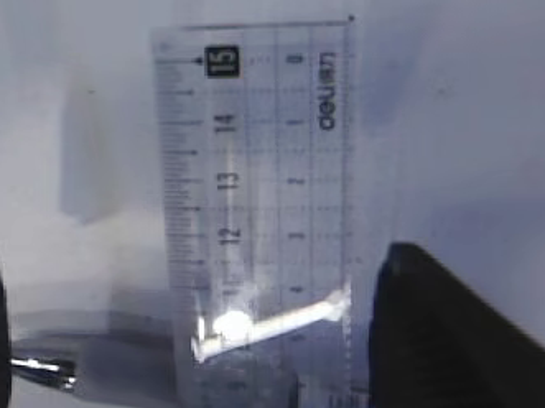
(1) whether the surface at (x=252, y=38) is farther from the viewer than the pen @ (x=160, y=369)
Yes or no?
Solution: No.
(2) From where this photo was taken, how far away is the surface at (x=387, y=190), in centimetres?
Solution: 15.0 cm.
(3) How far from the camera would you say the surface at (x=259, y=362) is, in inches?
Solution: 5.8 in.
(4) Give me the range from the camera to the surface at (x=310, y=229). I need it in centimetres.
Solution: 13.3 cm.
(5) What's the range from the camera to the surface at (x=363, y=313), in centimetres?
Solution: 15.9 cm.
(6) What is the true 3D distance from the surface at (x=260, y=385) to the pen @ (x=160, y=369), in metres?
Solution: 0.019 m.
